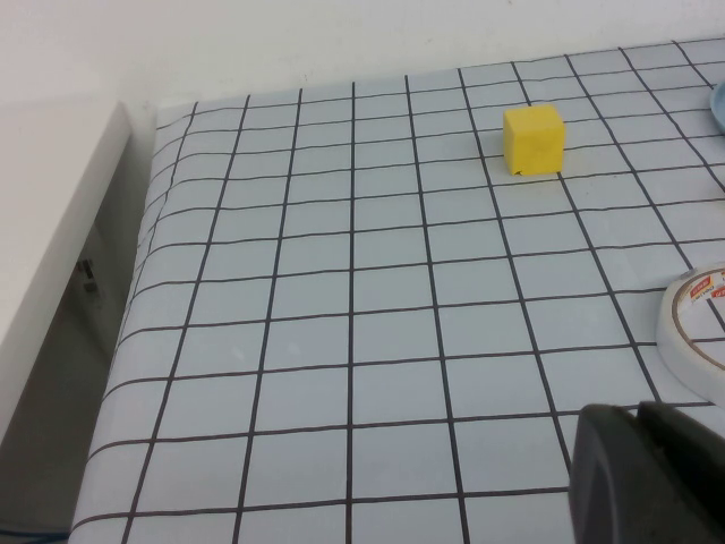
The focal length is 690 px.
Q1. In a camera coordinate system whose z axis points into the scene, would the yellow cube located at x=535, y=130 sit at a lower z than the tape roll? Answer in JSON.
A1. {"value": "no"}

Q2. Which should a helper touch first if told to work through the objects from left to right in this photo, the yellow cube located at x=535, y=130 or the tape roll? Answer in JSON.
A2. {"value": "the yellow cube"}

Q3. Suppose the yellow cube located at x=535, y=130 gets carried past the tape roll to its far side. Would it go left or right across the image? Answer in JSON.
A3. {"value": "right"}

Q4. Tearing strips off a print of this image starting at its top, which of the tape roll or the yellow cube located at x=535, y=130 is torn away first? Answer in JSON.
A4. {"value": "the yellow cube"}

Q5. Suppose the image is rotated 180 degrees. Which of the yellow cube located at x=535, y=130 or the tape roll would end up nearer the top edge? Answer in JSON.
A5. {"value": "the tape roll"}

